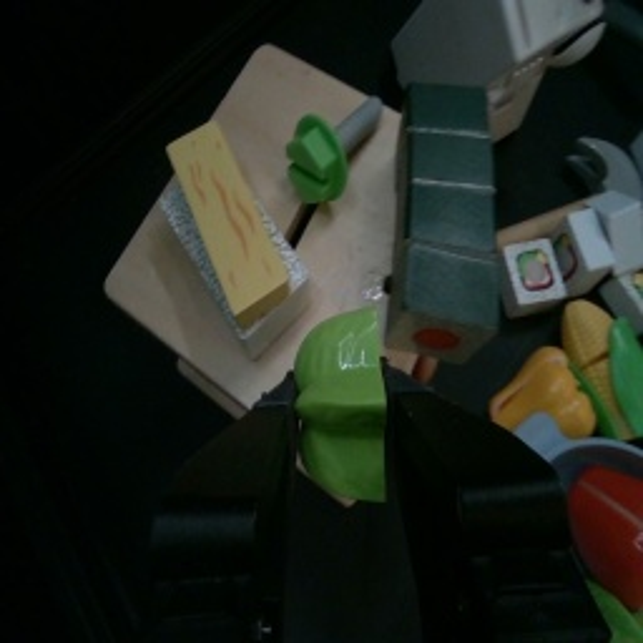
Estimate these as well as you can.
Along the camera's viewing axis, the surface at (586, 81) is 14.6 inches out.
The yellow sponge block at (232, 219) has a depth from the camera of 6.8 inches.
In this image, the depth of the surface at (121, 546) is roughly 10.5 inches.
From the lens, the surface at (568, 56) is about 10.6 inches away.
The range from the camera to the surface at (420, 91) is 7.2 inches.
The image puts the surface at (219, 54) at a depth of 15.3 inches.
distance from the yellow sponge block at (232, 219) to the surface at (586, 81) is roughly 14.9 inches
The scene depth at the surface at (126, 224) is 13.2 inches.
